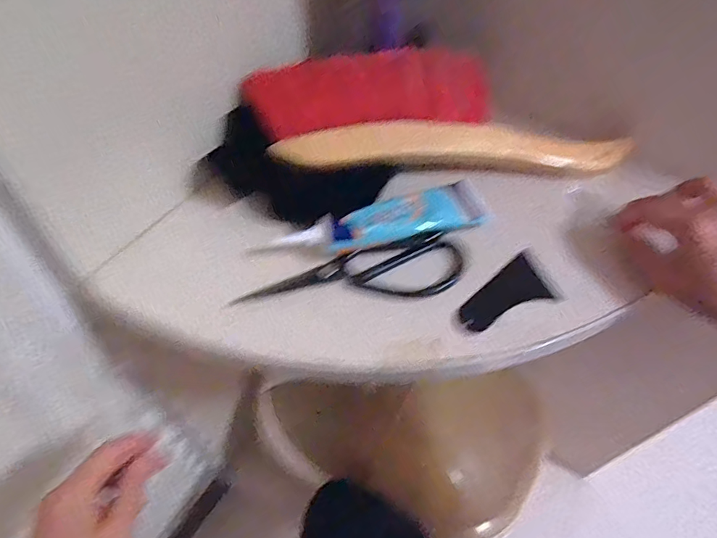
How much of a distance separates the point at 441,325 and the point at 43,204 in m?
0.317

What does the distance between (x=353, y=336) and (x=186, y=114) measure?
9.85 inches

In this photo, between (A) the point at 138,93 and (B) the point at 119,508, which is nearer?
(B) the point at 119,508

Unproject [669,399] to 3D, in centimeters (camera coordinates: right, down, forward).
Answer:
(39.8, 16.8, 61.1)

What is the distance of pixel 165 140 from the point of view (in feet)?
1.381

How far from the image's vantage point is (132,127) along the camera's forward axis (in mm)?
407

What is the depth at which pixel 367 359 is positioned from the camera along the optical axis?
13.96 inches

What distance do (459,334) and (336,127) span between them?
0.701 feet

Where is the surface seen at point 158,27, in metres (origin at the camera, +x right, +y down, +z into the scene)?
(-0.170, -0.205, 0.402)

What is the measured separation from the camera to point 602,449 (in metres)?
0.706

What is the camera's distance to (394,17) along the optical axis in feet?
1.415

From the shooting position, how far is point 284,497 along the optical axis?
85.5cm

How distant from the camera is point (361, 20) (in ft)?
1.441

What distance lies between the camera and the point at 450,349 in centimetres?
36.0

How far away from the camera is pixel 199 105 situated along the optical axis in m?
0.429

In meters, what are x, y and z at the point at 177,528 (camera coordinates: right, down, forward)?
(-0.296, 0.424, 0.773)

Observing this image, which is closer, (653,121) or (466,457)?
(653,121)

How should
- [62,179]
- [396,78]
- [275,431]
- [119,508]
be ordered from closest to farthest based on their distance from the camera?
[119,508], [62,179], [396,78], [275,431]

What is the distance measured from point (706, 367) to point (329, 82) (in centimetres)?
53.0

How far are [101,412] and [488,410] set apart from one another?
0.535m

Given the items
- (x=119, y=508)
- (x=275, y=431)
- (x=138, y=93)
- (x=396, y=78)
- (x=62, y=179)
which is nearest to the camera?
(x=119, y=508)

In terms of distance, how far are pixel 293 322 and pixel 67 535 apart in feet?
0.651

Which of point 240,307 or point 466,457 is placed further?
point 466,457
